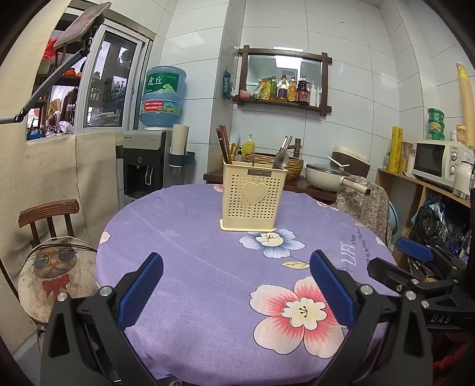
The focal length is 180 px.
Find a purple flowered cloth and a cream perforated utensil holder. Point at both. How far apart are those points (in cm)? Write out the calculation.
Purple flowered cloth: pixel (236, 310), depth ~ 21.1 cm
Cream perforated utensil holder: pixel (251, 189), depth ~ 40.1 cm
Difference in the image plane ~ 17.3 cm
Depth difference = 40.1 - 21.1 = 19.0 cm
Total distance = sqrt(difference in the image plane**2 + depth difference**2) = sqrt(17.3**2 + 19.0**2) = 25.7 cm
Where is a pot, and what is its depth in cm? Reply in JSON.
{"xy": [324, 177], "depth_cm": 91.9}
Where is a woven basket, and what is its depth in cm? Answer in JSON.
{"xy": [294, 166], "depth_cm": 103.1}
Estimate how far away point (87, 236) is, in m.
0.78
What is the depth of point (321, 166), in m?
1.00
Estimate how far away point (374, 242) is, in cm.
40.8
